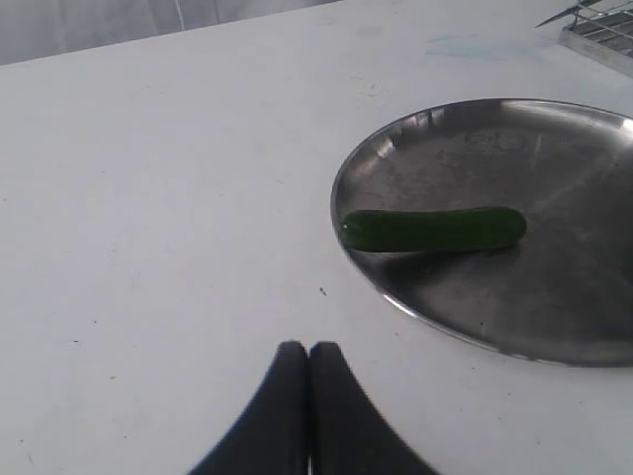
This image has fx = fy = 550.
- Identify whether the plate at (568, 296) is left or right of the gripper in the image.
- Right.
- From the tips of the fingers, how far forward along the approach axis is the plate at (568, 296)?
- 6.5 inches.
